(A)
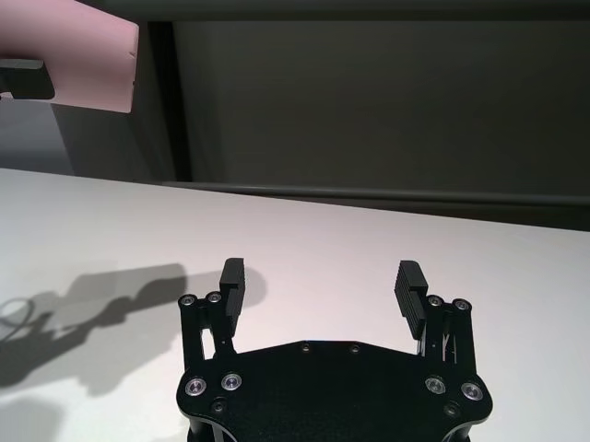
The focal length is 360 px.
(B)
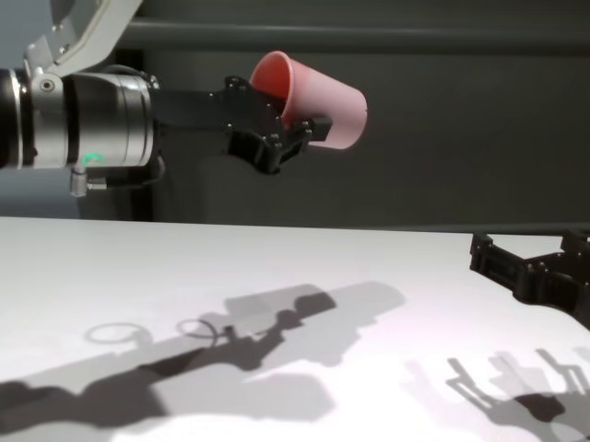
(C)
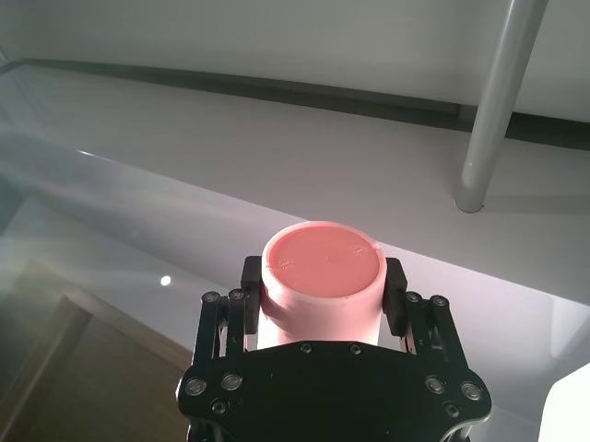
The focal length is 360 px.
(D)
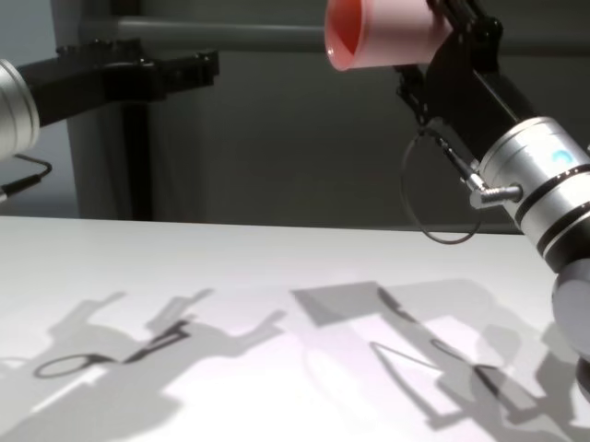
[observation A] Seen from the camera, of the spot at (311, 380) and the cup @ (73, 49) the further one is the cup @ (73, 49).
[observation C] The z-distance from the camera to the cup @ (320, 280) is 6 in.
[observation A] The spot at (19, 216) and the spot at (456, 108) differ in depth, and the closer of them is the spot at (19, 216).
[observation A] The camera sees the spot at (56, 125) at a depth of 23 in.
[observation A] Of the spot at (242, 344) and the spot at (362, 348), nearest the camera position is the spot at (362, 348).
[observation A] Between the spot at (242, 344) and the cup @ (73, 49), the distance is 9 in.
